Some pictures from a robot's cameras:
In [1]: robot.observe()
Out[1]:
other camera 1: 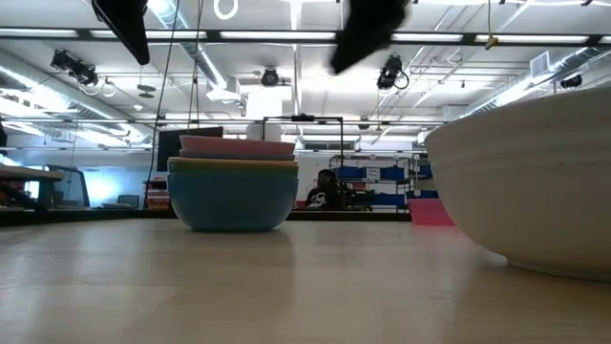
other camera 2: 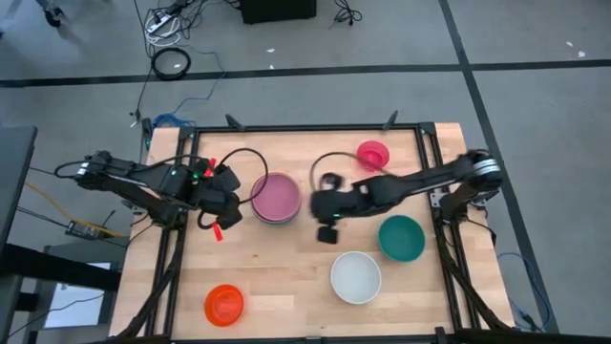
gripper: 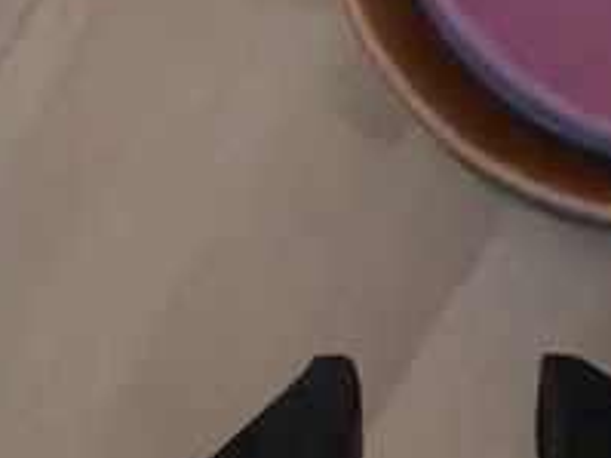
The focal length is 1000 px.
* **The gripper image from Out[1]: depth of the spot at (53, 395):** 14.6 in
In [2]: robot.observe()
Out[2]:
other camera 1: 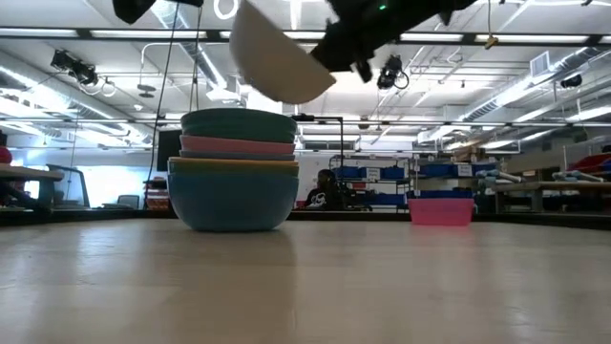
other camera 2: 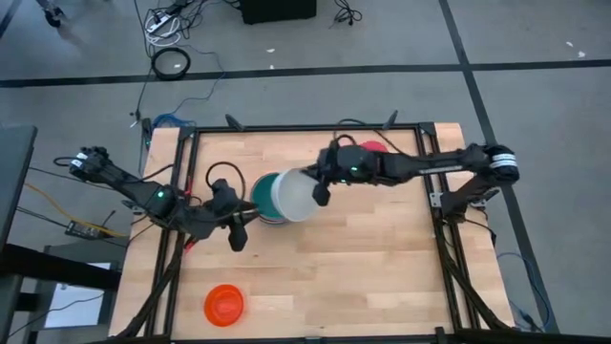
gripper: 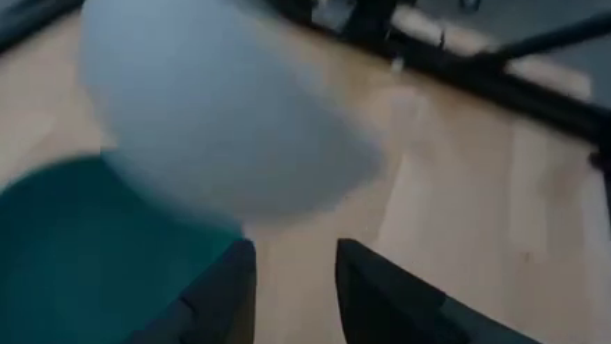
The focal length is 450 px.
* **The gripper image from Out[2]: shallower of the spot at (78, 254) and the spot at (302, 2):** The spot at (78, 254)
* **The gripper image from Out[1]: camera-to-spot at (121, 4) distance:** 14.9 in
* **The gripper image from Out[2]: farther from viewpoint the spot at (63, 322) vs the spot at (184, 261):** The spot at (184, 261)
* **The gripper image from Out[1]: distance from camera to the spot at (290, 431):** 3.4 in
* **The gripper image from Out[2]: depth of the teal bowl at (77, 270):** 9.9 in
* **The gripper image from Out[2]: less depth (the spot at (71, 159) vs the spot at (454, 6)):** The spot at (71, 159)
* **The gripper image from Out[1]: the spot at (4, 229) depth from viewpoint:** 15.2 in
